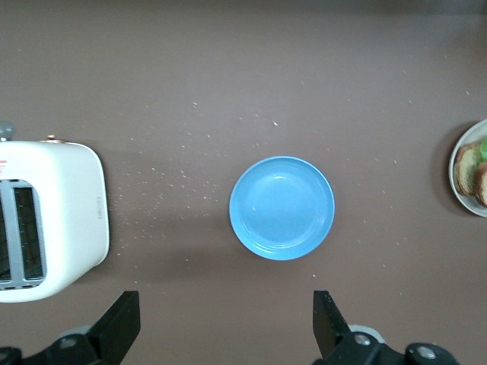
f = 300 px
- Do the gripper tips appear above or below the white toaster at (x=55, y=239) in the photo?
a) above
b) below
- b
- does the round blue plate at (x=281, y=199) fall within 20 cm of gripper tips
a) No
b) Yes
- a
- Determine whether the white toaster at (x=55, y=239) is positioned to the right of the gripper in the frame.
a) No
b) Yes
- a
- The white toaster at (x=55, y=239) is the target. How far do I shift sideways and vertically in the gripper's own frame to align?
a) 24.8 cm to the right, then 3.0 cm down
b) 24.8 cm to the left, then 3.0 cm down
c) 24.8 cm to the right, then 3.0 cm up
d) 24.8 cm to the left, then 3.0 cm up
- b
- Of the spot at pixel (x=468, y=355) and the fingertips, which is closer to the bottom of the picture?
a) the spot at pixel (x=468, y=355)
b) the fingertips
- a
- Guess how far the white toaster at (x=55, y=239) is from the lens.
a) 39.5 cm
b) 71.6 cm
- a
